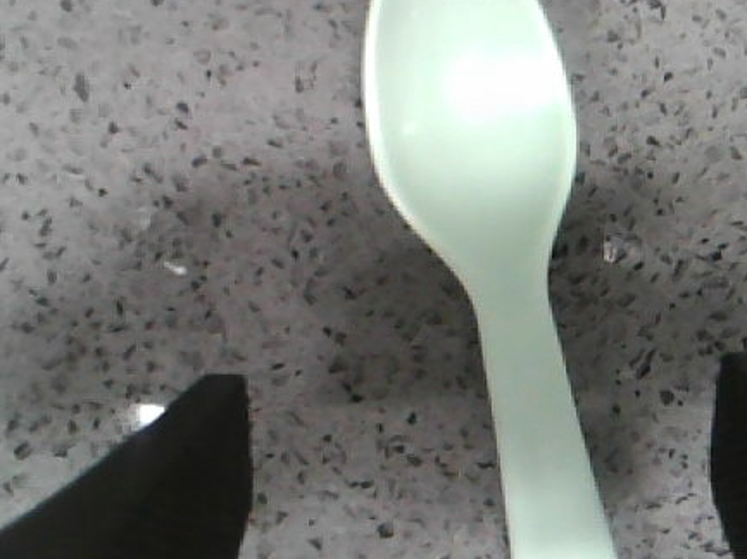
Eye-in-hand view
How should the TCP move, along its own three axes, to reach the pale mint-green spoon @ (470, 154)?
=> 0.1 centimetres left, 3.0 centimetres up and 2.8 centimetres forward to get there.
